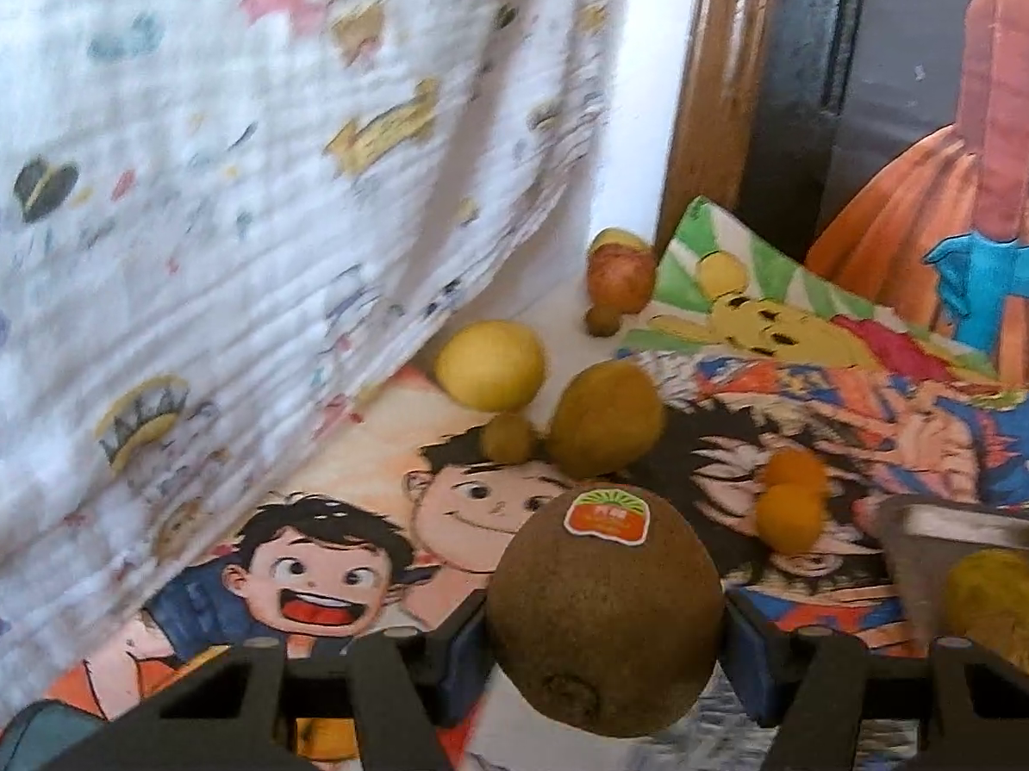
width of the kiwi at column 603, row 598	5 cm
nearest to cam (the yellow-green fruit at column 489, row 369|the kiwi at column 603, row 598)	The kiwi
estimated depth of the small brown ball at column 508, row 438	32 cm
